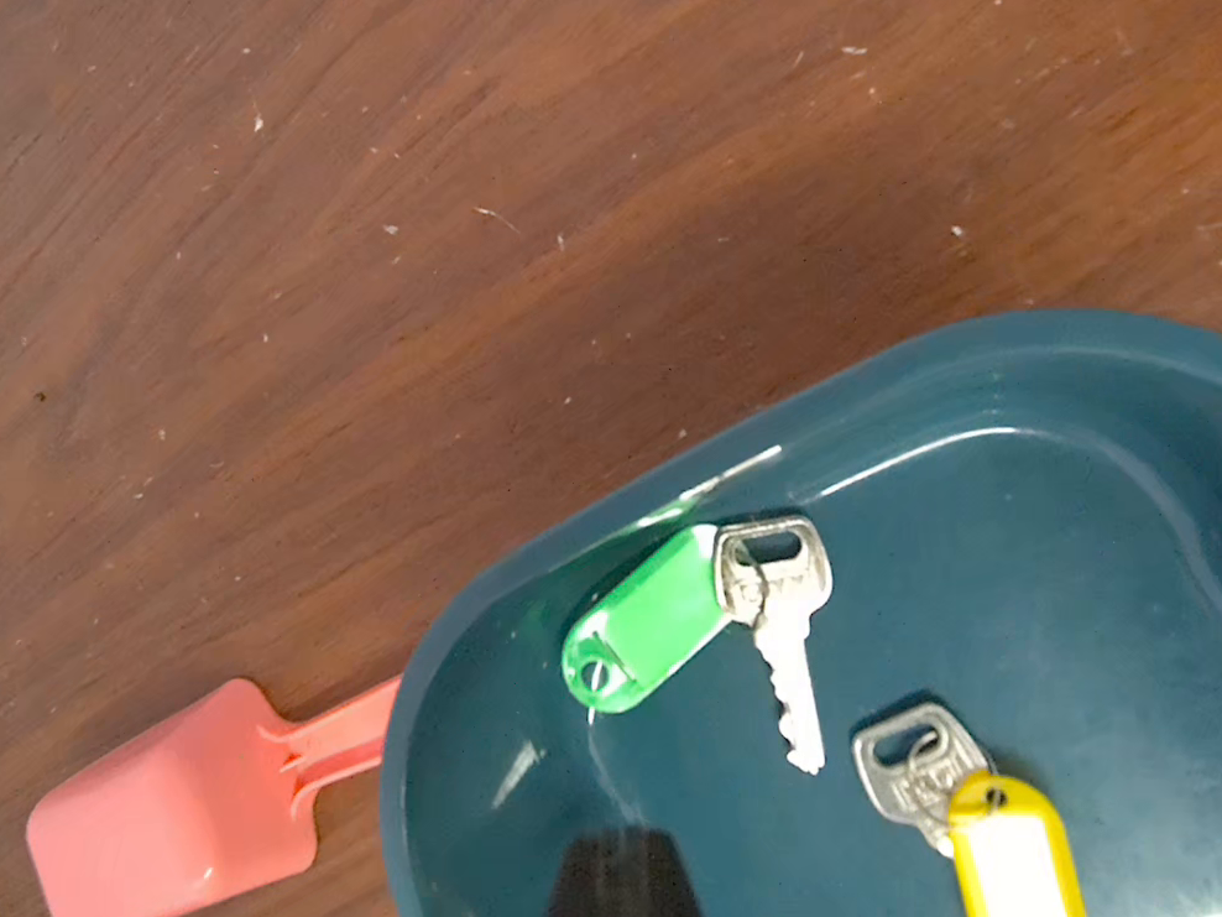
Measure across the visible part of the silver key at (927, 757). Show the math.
Physical size ≈ 2.6 cm
Edge pixels: (888, 819), (953, 716)
Size in pixels = √((953 - 888)² + (819 - 716)²) = 122 px
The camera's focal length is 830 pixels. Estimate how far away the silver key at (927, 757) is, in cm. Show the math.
Depth = focal length · physical size / size in pixels = 830 · 2.6 / 122 = 17.7 cm
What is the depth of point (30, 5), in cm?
27.2
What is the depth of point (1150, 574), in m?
0.160
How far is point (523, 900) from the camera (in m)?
0.158
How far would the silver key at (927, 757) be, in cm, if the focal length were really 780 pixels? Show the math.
Depth = focal length · physical size / size in pixels = 780 · 2.6 / 122 = 16.6 cm
